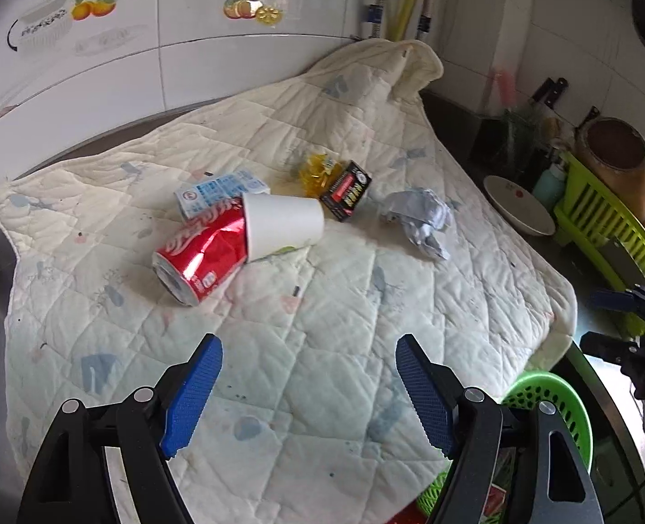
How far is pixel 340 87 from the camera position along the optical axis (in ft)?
1.27

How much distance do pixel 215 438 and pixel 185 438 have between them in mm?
144

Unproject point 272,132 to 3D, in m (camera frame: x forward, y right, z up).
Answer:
(0.413, -0.078, 0.209)

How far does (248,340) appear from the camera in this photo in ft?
0.79

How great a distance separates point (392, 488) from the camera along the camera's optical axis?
16.4 centimetres

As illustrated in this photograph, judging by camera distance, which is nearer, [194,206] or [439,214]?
[194,206]

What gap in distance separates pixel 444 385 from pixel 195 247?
21.5 cm

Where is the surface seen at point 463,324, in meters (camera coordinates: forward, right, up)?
(0.277, 0.157, -0.068)

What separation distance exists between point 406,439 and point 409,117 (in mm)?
513

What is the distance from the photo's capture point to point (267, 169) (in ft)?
1.35

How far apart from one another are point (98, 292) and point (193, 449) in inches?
8.07

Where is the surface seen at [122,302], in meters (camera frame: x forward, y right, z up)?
(0.239, -0.212, -0.043)

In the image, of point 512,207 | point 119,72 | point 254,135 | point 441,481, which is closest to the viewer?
point 441,481

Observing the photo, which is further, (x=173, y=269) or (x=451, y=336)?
(x=451, y=336)

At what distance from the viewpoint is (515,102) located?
0.48m

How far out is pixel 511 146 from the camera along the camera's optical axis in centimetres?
55.2

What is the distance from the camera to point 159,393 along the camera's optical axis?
0.228 feet

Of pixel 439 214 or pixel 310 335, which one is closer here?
pixel 310 335

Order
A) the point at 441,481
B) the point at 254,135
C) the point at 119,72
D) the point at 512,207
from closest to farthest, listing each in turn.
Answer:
the point at 441,481, the point at 119,72, the point at 254,135, the point at 512,207

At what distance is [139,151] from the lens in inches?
12.03

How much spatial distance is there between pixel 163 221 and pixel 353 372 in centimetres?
30.0

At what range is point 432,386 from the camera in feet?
0.26

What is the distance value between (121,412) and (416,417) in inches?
8.85
